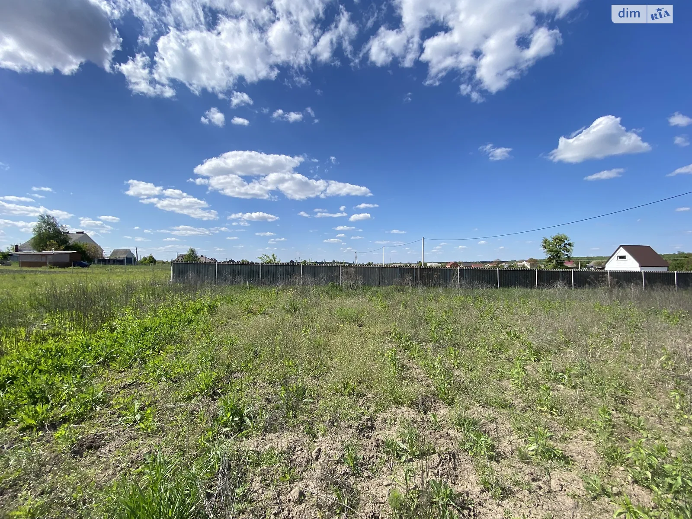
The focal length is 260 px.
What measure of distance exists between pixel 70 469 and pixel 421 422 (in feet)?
10.5

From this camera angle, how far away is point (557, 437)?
8.90ft

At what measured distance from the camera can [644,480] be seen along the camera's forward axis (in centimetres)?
206

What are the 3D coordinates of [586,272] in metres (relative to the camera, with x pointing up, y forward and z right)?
(-0.77, 15.38, 14.11)

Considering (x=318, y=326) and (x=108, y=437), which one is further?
(x=318, y=326)

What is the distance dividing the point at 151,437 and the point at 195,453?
0.60 meters

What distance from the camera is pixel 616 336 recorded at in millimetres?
5098

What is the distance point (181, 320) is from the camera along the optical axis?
6.04m

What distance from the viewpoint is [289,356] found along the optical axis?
4.46 meters

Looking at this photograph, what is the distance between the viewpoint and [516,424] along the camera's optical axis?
283cm

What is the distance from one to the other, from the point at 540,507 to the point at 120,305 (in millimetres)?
8845

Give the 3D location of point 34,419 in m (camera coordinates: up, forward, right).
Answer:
(-1.65, 2.69, -3.20)

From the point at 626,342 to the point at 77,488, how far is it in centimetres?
778

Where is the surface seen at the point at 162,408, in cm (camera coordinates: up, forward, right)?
(-172, 303, -212)

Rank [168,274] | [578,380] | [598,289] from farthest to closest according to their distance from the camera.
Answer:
[168,274] → [598,289] → [578,380]

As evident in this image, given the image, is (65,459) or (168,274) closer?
(65,459)

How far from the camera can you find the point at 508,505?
1.99m

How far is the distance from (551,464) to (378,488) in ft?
5.19

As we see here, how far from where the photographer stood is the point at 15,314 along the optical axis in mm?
5859

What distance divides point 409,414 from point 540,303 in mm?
8225

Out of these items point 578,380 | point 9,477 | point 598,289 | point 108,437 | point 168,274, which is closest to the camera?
point 9,477

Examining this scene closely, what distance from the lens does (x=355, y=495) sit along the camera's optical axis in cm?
205
